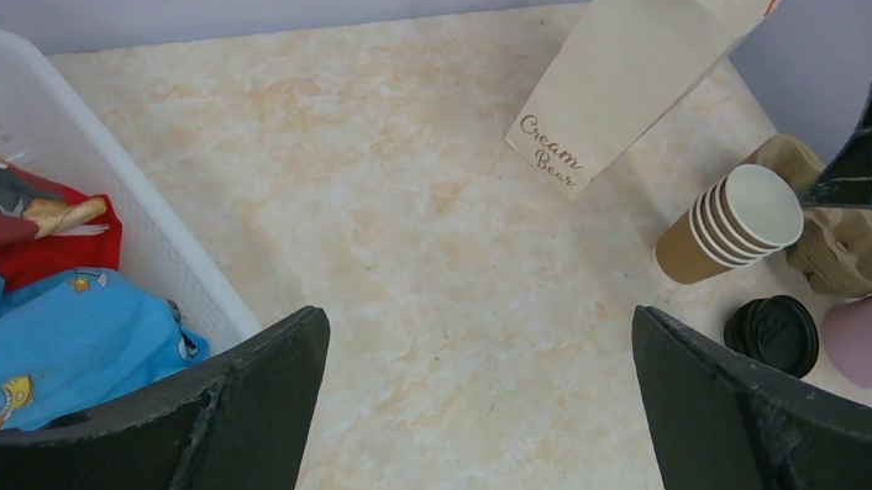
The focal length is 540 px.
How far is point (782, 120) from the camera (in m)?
0.86
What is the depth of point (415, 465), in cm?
46.1
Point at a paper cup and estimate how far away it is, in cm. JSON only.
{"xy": [758, 201], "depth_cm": 52.4}
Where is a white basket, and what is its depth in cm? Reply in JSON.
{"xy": [20, 119], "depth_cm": 43.5}
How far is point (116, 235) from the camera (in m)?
0.43
